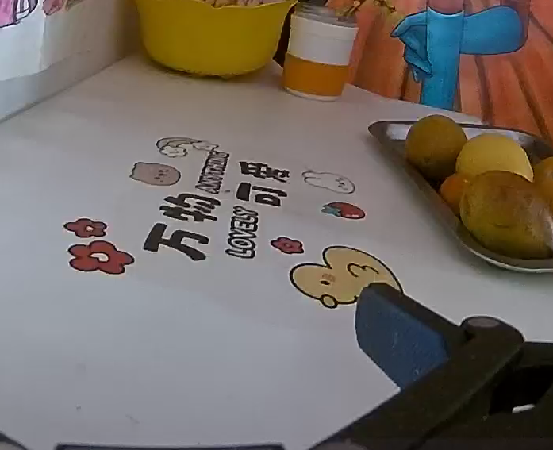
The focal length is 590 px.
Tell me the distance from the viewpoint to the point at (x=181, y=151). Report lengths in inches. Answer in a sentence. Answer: The range from the camera to the point at (x=181, y=151) is 17.1 in.
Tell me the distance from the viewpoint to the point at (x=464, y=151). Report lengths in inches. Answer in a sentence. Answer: The range from the camera to the point at (x=464, y=151) is 17.5 in.
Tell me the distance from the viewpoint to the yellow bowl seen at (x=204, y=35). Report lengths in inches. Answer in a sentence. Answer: The range from the camera to the yellow bowl seen at (x=204, y=35) is 24.7 in.
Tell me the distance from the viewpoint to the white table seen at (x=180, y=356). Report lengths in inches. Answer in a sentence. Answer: The range from the camera to the white table seen at (x=180, y=356) is 8.6 in.
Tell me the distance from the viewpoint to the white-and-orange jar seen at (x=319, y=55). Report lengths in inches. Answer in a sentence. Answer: The range from the camera to the white-and-orange jar seen at (x=319, y=55) is 26.5 in.
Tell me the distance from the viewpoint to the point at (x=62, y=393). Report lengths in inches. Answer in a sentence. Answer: The range from the camera to the point at (x=62, y=393) is 7.2 in.
